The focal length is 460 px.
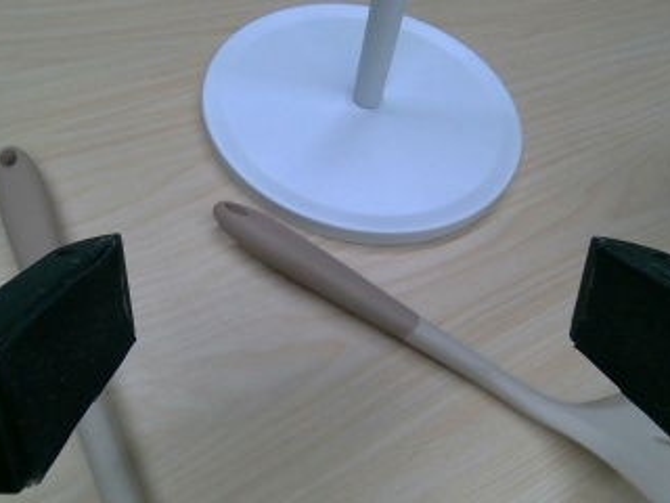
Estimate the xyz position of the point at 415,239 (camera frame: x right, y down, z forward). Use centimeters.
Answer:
(4.5, -0.7, 25.7)

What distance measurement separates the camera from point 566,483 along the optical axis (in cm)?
20.8

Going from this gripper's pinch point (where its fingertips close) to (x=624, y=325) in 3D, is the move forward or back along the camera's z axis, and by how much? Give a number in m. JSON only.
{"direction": "back", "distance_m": 0.028}

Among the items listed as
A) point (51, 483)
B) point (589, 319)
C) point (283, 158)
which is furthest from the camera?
point (283, 158)

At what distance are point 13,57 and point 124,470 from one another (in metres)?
0.27

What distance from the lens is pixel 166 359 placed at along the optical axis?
0.21 m

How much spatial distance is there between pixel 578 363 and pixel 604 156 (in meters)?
0.17

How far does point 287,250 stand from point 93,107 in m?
0.16

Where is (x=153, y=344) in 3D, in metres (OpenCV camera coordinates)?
(-0.085, 0.044, 0.210)

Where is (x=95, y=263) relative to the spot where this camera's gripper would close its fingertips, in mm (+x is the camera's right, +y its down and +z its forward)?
(-48, 0, -34)

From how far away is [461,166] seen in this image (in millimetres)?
283

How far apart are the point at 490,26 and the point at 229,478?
0.39 meters

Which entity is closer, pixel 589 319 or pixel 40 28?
pixel 589 319

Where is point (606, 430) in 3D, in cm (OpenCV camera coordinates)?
(12.4, 8.2, 21.2)

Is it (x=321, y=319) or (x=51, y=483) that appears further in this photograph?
(x=321, y=319)

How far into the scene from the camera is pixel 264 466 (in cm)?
19.2

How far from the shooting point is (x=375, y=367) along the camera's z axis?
0.22m

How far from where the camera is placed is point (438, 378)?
0.734 ft

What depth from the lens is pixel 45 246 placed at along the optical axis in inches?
8.26

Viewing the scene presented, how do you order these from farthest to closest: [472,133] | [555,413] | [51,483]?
[472,133], [555,413], [51,483]

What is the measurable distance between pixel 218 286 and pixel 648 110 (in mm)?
354

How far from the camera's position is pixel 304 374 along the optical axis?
8.44 inches

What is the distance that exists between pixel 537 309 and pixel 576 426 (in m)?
0.06

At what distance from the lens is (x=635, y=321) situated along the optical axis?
0.08 meters

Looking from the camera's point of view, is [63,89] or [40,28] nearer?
[63,89]

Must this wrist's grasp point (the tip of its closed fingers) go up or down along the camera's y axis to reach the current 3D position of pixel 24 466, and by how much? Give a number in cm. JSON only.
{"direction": "down", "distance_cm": 2.8}

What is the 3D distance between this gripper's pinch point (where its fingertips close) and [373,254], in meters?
0.14
